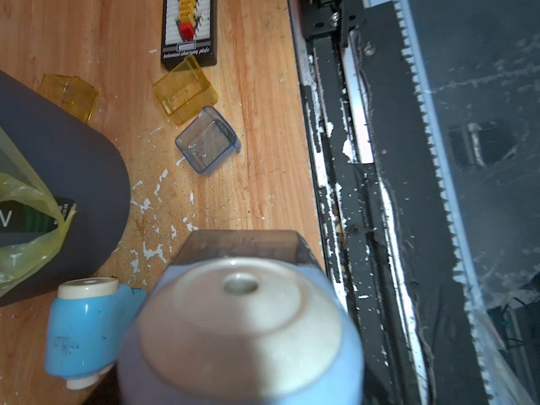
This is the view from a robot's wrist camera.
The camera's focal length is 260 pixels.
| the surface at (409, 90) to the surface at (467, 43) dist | 7.7 cm |
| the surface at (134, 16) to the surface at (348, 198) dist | 35.7 cm |
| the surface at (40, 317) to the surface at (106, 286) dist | 15.2 cm |
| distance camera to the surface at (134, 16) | 32.3 cm |
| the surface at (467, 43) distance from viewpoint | 29.2 cm |
